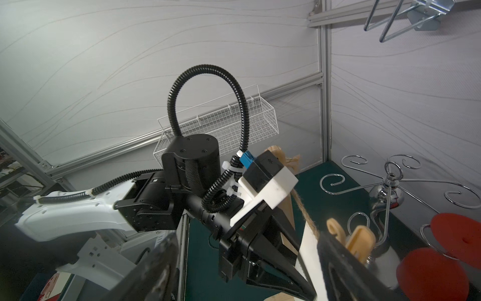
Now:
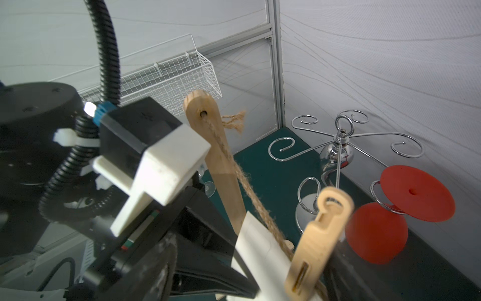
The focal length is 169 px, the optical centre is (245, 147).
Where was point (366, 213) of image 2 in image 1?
[421, 258]
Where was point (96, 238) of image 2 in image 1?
[213, 227]
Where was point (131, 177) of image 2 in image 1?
[256, 190]
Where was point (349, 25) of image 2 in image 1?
[400, 80]
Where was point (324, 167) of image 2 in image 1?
[374, 205]
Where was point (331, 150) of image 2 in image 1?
[380, 190]
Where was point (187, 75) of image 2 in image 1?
[249, 113]
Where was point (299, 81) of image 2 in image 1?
[348, 121]
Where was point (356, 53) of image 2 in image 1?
[407, 104]
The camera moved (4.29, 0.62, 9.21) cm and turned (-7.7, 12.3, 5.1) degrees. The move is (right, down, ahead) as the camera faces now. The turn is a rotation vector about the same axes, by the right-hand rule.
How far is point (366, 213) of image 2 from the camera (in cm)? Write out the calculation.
Match in image 1: (421, 258)
Lens distortion: small, but non-square pixels can throw off triangulation
Estimated depth: about 29.7 cm
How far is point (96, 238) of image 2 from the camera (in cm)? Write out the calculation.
Match in image 1: (213, 227)
Lens distortion: small, but non-square pixels can throw off triangulation
Estimated depth: about 15.1 cm
